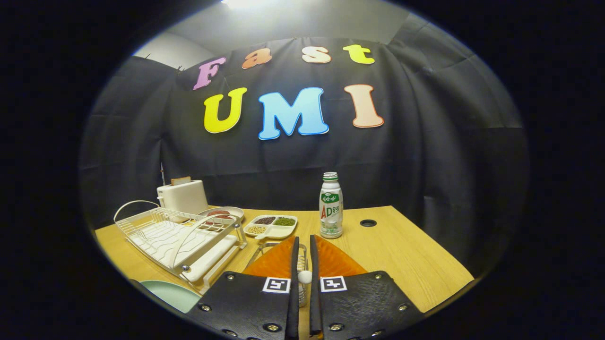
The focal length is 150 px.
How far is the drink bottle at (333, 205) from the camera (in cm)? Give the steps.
True size ≈ 6.0 cm
Opposite edges: (319, 205), (343, 205)
Size in the image = 343 − 319 = 24 px
Distance = focal length × true size ÷ size in the image = 150 × 6.0 ÷ 24 = 37.5 cm
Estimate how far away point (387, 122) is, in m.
0.655
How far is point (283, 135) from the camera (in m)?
0.715
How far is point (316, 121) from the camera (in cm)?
69.6
